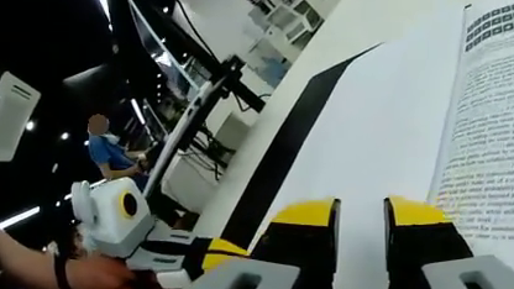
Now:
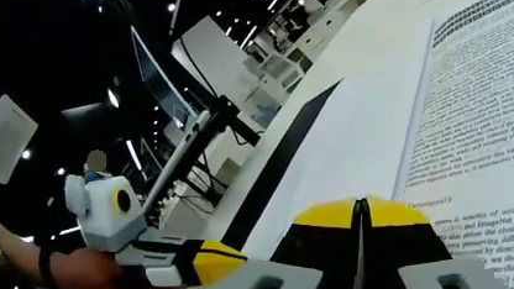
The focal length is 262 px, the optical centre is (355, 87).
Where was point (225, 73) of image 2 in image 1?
[229, 26]
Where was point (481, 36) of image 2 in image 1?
out of view
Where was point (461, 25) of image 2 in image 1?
[500, 29]
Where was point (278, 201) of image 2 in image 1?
[288, 196]
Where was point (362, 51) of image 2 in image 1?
[378, 24]
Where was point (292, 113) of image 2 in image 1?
[299, 84]
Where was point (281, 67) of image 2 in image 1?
[287, 19]
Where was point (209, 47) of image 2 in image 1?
[213, 0]
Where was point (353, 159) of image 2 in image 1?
[372, 173]
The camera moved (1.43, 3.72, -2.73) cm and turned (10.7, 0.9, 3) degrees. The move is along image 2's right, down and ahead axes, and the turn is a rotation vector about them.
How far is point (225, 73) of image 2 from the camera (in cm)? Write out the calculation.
Same point in image 1: (229, 26)
Lens distortion: too large to triangulate
Depth: about 424.5 cm
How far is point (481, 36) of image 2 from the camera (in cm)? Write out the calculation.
Same point in image 1: out of view, so can't triangulate
Depth: about 17.3 cm
